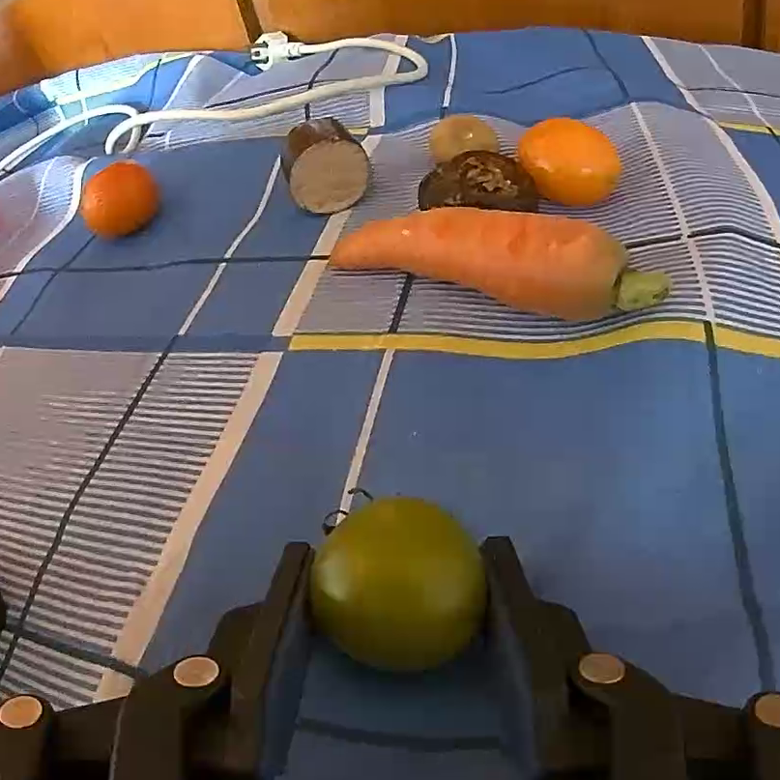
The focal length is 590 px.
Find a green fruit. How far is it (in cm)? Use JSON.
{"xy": [399, 591], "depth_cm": 9.6}
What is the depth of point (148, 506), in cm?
14.5
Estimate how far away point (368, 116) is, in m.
0.279
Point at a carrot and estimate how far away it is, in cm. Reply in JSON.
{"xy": [539, 263], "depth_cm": 15.3}
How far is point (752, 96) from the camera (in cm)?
25.4
